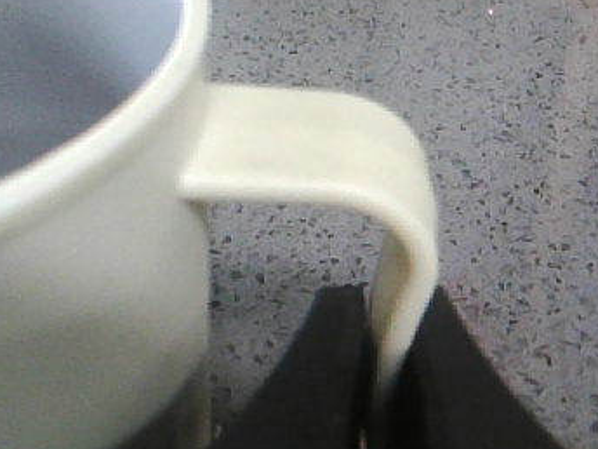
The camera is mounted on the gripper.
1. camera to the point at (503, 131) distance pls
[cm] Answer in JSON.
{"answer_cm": 23}
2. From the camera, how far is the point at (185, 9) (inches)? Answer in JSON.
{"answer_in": 3}
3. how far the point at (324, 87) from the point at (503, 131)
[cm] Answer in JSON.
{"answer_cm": 5}
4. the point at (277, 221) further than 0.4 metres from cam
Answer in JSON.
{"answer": false}
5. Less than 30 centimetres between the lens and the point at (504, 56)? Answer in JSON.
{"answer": true}
